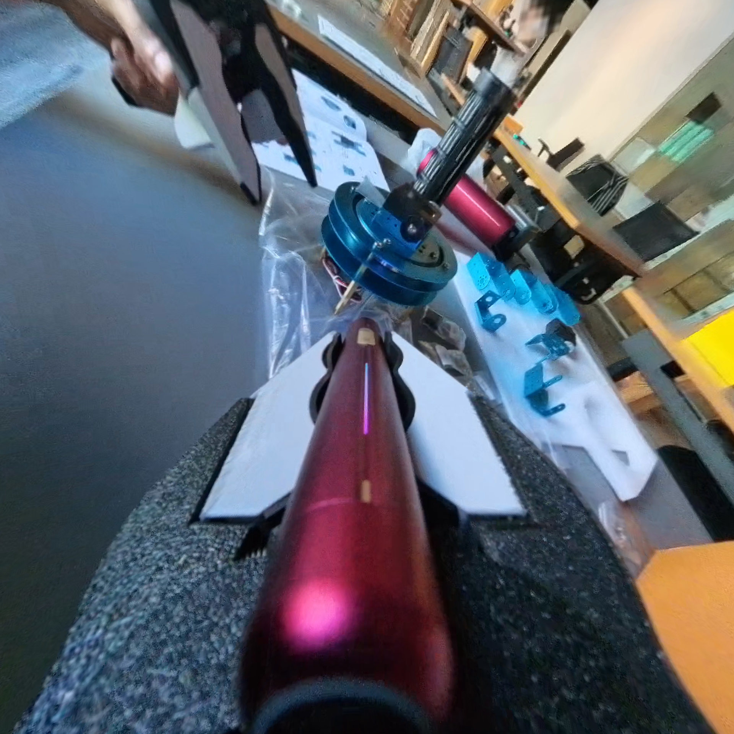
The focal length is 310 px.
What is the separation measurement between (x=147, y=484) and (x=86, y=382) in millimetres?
63

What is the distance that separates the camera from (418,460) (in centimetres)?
7.4

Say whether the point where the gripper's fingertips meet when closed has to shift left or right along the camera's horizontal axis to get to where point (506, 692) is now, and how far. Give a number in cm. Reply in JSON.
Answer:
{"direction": "right", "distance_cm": 1.8}

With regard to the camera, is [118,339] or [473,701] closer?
[473,701]

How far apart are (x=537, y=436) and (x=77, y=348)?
373 millimetres

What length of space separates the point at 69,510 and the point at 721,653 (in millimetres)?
333

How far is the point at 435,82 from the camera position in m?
3.303

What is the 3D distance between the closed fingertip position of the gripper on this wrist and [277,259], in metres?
0.169

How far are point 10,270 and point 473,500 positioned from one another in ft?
0.836

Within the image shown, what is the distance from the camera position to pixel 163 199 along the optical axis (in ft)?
0.823

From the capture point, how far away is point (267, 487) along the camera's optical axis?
6.8cm

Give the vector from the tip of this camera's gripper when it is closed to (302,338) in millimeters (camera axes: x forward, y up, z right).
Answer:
(89, 7, -49)

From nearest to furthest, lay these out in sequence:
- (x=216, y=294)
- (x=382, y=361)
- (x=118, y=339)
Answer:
(x=382, y=361)
(x=118, y=339)
(x=216, y=294)

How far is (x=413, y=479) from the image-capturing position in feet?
0.211

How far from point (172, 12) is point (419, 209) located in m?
0.176

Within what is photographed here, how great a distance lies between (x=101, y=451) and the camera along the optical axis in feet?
0.478

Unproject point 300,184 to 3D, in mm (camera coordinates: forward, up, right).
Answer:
(369, 218, -79)

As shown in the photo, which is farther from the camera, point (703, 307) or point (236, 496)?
point (703, 307)

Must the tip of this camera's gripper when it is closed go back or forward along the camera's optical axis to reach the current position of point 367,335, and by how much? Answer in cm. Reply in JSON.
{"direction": "back", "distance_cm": 2.4}

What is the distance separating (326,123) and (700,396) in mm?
1328

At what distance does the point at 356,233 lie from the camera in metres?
0.225

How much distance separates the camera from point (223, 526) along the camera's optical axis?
0.061 meters

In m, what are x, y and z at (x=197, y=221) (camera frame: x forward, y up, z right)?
(0.256, 0.121, -0.141)

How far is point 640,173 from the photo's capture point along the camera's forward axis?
3.885 metres

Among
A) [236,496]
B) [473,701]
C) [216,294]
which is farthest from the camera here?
[216,294]

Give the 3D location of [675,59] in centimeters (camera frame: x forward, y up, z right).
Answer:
(376.3, 375.8, 377.2)

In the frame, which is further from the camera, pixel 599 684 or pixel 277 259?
pixel 277 259
